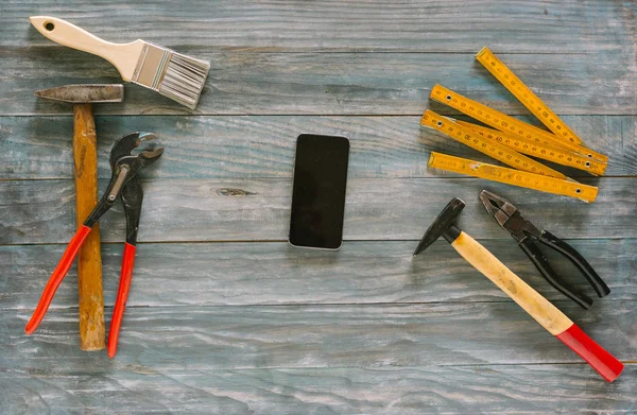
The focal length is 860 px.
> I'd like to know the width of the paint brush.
4.9 cm
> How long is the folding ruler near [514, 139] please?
23.1 cm
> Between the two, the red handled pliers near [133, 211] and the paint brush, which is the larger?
The red handled pliers
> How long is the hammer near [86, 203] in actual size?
31.4 cm
